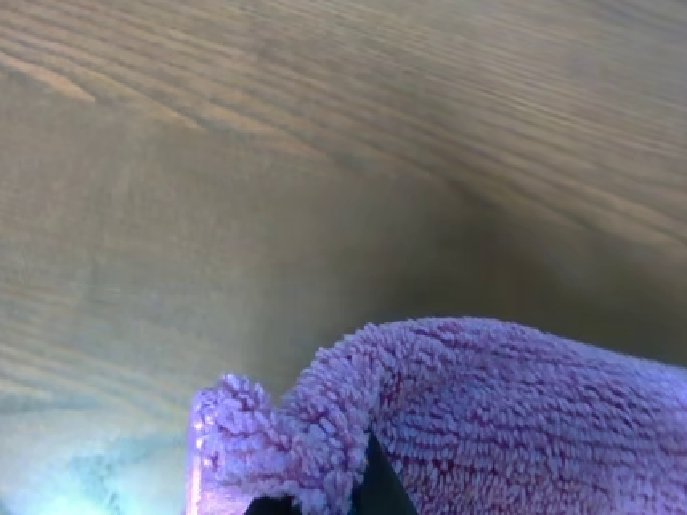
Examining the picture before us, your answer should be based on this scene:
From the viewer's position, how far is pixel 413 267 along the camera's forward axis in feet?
1.099

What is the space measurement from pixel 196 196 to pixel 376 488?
11.22 inches

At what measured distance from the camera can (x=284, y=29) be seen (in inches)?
14.72

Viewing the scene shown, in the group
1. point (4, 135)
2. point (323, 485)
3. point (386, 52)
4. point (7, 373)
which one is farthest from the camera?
point (386, 52)

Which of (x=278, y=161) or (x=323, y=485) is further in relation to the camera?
(x=278, y=161)

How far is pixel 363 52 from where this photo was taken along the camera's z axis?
1.241 ft

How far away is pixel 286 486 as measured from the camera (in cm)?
6.7

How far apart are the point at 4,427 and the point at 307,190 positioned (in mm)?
220

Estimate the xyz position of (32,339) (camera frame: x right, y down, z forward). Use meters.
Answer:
(-0.176, 0.046, 0.288)

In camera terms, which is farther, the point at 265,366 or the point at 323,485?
the point at 265,366

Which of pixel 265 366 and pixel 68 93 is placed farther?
pixel 68 93

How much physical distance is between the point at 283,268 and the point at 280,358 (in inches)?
2.17

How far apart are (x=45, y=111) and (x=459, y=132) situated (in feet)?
0.905

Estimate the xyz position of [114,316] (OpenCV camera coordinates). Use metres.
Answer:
(-0.133, 0.035, 0.299)

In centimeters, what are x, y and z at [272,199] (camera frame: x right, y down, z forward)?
(-4.6, -3.7, 33.4)

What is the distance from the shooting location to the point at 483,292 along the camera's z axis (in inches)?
13.27

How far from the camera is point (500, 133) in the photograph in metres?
0.375

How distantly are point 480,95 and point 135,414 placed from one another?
313 millimetres

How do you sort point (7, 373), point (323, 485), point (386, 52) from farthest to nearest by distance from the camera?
point (386, 52)
point (7, 373)
point (323, 485)

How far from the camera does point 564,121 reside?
0.386 m

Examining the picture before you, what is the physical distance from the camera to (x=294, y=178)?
13.42 inches

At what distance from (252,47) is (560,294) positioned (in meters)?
0.269

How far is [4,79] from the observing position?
33.1 centimetres
